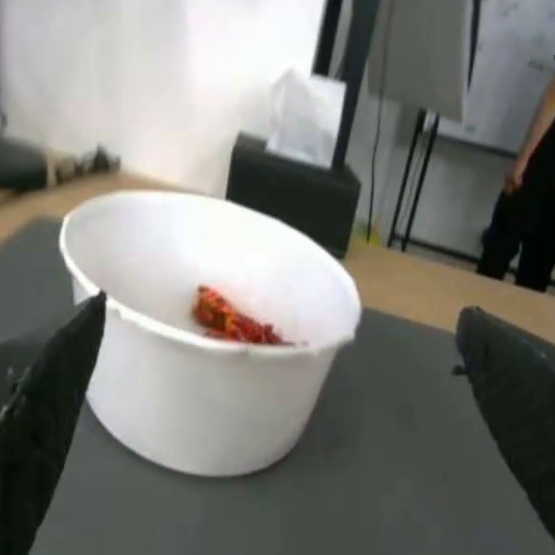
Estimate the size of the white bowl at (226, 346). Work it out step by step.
Physical size ≈ 18.8 cm
Edge pixels: (65, 261), (318, 395)
Size in the image = √((318 - 65)² + (395 - 261)²) = 286 px
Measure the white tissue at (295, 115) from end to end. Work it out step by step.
Physical size ≈ 10.4 cm
Edge pixels: (272, 111), (338, 124)
Size in the image = √((338 - 272)² + (124 - 111)²) = 67 px
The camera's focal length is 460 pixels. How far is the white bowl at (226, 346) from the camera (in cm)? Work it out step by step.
Distance from the camera = focal length × physical size / size in the image = 460 × 18.8 / 286 = 30.2 cm
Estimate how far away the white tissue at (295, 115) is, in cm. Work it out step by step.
Distance from the camera = focal length × physical size / size in the image = 460 × 10.4 / 67 = 71.4 cm
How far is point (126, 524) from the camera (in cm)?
28.4
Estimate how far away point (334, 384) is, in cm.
45.0
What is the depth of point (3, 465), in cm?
8.3
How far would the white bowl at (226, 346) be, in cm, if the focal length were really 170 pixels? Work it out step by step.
Distance from the camera = focal length × physical size / size in the image = 170 × 18.8 / 286 = 11.2 cm
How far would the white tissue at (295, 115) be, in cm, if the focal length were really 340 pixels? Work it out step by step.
Distance from the camera = focal length × physical size / size in the image = 340 × 10.4 / 67 = 52.8 cm
